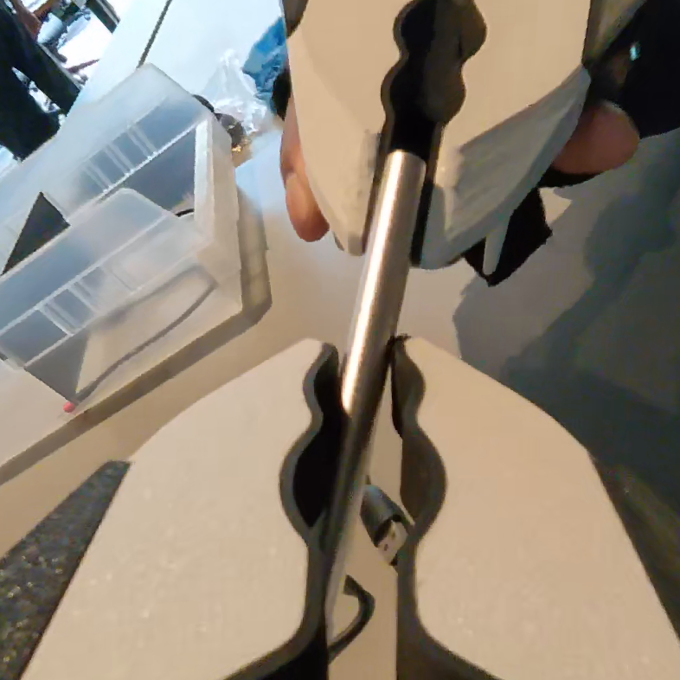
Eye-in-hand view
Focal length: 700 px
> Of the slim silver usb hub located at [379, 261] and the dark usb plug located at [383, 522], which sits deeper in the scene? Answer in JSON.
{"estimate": "dark usb plug"}
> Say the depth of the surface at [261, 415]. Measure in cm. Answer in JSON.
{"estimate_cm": 10.3}
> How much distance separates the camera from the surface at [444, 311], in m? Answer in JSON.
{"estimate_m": 0.329}
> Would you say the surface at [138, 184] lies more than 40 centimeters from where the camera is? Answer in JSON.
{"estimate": true}
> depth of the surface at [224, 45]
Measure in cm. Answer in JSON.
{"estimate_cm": 92.2}
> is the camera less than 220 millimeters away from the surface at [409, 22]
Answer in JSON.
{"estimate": true}
